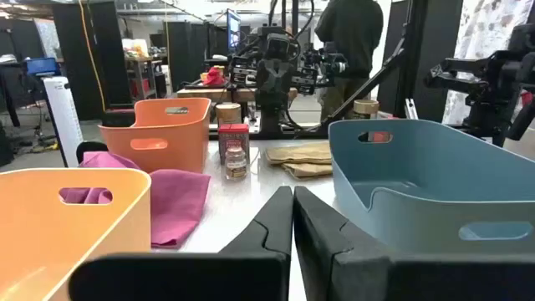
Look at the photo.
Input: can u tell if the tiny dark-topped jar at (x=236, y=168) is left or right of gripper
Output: Left.
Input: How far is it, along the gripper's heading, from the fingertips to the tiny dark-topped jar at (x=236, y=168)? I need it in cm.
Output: 38.5cm.
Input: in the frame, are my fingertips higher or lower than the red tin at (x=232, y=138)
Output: Lower.
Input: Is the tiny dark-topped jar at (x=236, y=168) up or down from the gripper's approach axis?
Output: Down.
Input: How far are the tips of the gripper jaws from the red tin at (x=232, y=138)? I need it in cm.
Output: 41.5cm.
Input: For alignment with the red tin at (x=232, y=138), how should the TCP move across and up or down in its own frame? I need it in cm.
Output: 8.1cm left, 9.4cm down.
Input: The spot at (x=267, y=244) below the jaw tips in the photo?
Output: Yes.
